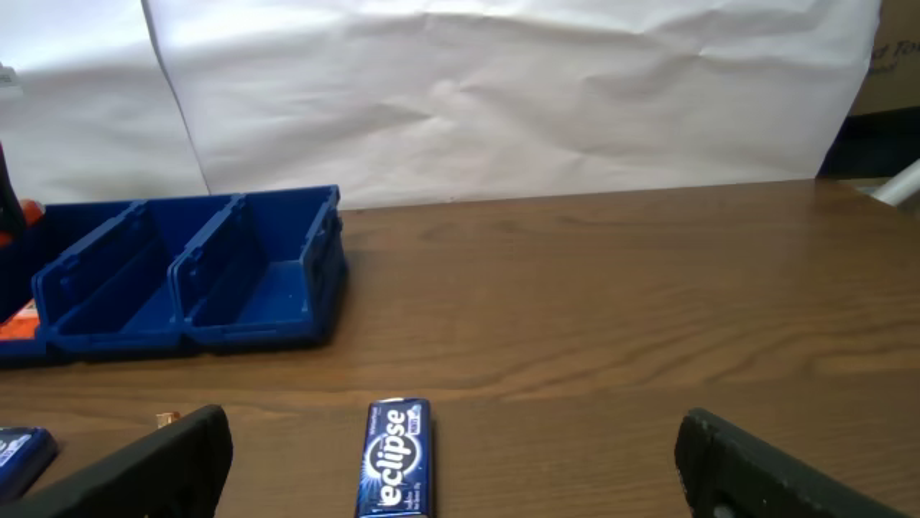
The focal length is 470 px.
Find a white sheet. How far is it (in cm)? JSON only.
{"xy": [502, 87], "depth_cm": 54.8}
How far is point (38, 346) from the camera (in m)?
0.355
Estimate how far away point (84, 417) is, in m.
0.331
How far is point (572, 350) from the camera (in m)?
0.367
